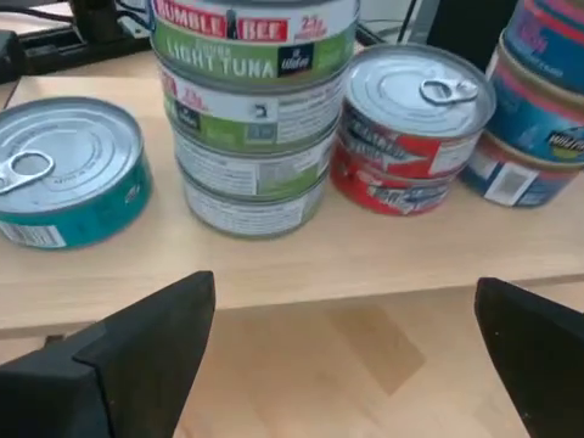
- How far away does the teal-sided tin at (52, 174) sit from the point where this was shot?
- 19.2cm
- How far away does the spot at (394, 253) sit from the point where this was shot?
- 21.9cm
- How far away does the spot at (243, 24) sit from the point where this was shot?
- 12.4cm
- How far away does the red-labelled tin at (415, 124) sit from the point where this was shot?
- 18.9cm
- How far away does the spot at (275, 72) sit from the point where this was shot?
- 13.7cm
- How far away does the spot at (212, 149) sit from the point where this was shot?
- 16.8cm
